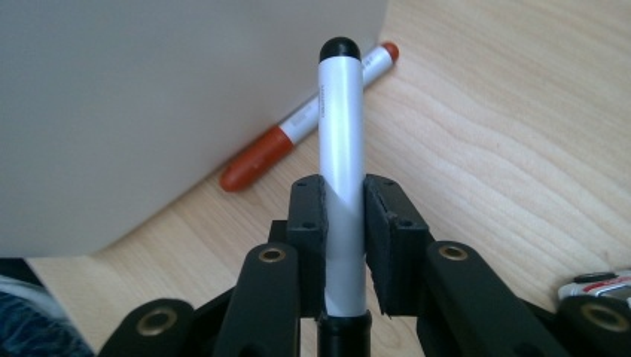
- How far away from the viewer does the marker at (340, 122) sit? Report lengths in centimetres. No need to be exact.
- roughly 11 cm
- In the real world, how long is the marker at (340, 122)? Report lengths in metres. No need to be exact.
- roughly 0.09 m
